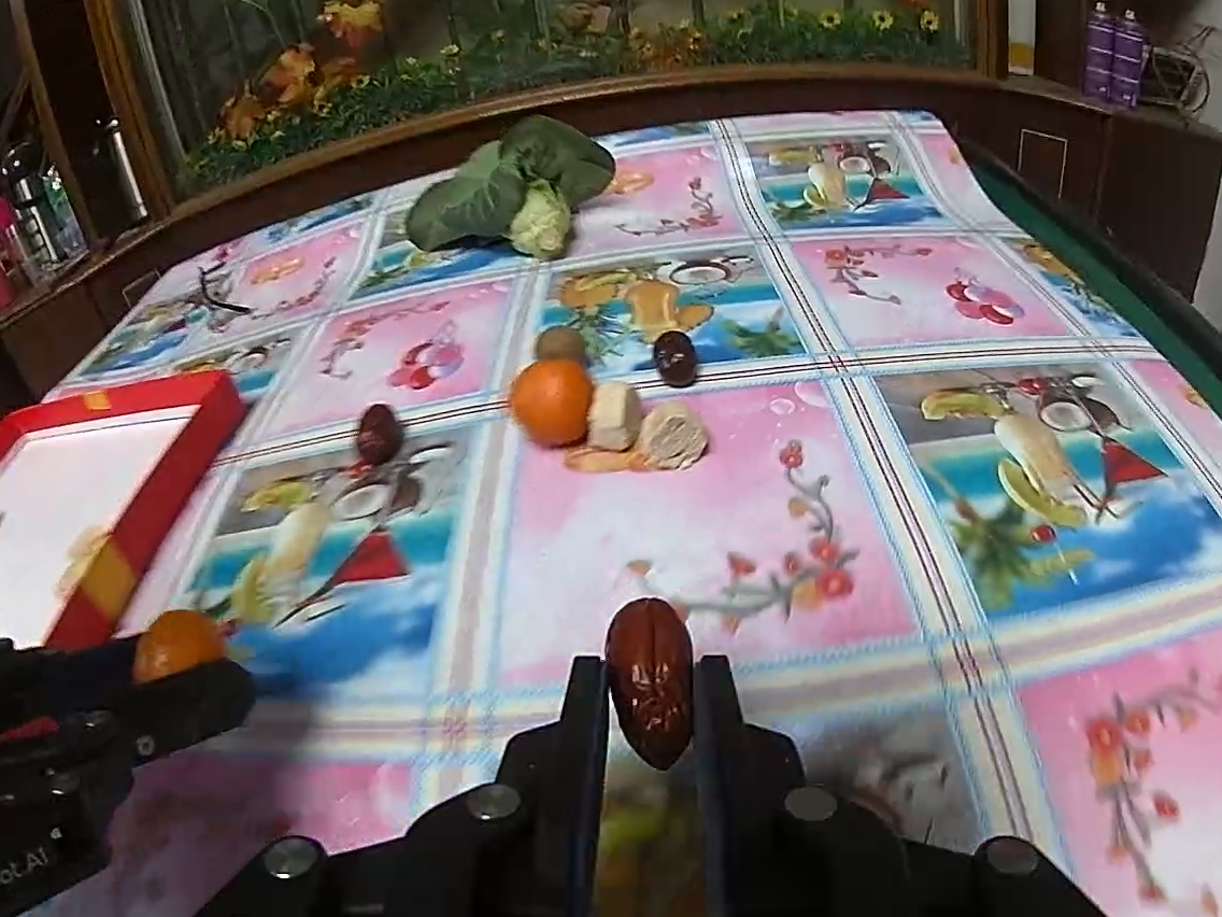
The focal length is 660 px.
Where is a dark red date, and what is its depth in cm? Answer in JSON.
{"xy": [650, 696], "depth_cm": 10.9}
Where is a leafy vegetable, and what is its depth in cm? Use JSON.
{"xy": [513, 196], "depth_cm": 35.0}
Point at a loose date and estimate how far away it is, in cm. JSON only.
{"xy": [379, 433], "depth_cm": 24.3}
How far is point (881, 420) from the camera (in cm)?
23.1
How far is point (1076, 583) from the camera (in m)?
0.168
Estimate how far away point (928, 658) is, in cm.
16.1
